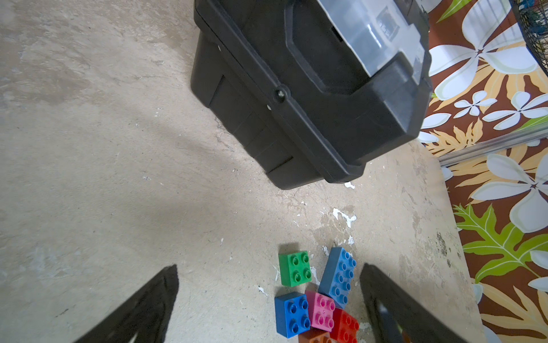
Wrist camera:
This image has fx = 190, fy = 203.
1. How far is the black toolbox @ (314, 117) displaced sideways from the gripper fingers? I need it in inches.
Right 1.4 inches
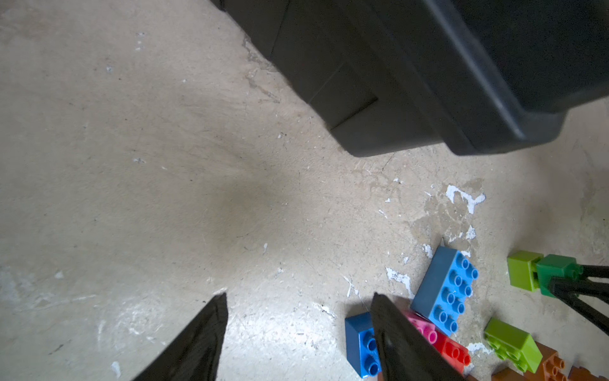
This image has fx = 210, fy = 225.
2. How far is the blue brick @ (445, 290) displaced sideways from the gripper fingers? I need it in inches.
Right 4.9 inches
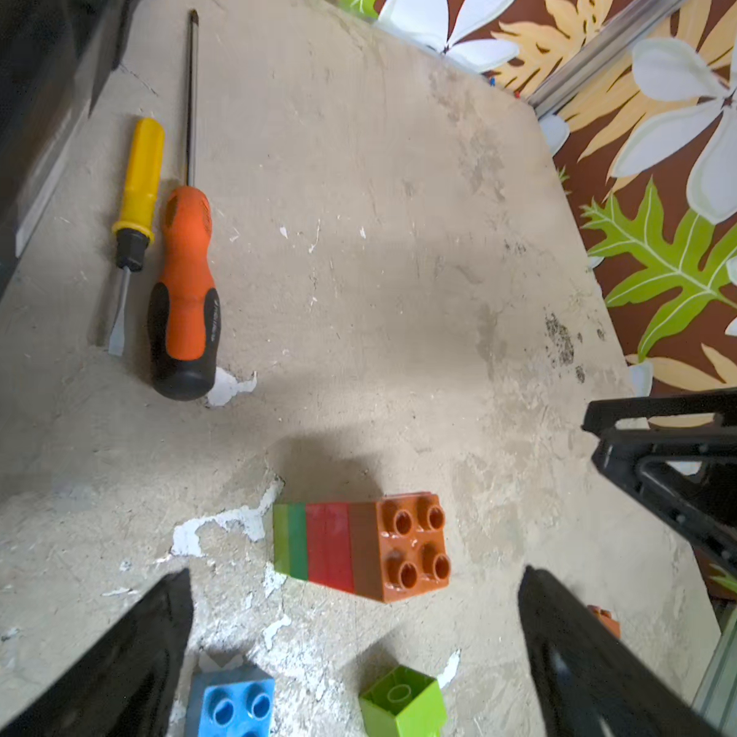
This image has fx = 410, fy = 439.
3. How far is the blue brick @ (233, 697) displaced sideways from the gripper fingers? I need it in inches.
Left 2.1 inches
